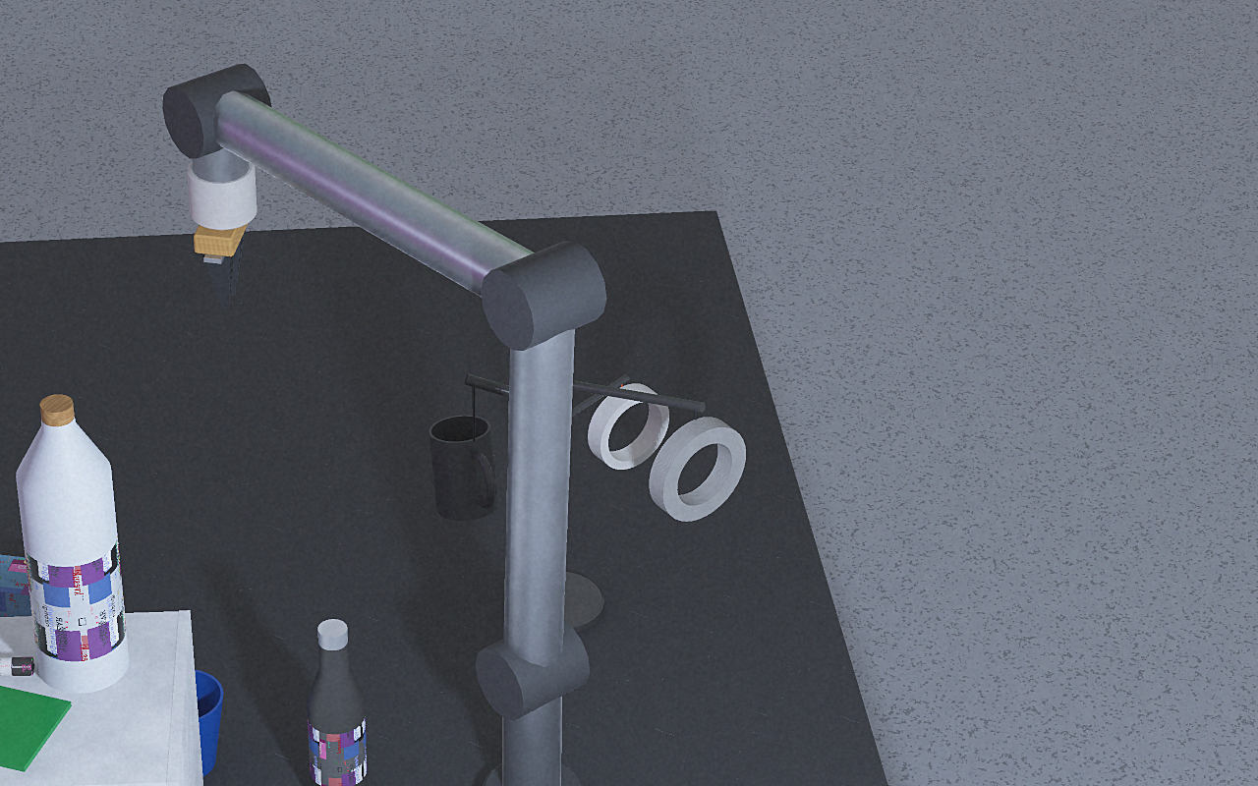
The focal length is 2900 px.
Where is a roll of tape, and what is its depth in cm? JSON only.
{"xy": [680, 454], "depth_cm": 306.7}
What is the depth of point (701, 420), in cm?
309.4
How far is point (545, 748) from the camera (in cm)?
298.9
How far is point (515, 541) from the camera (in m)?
2.840
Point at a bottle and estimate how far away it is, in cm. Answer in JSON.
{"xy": [336, 714], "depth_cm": 298.1}
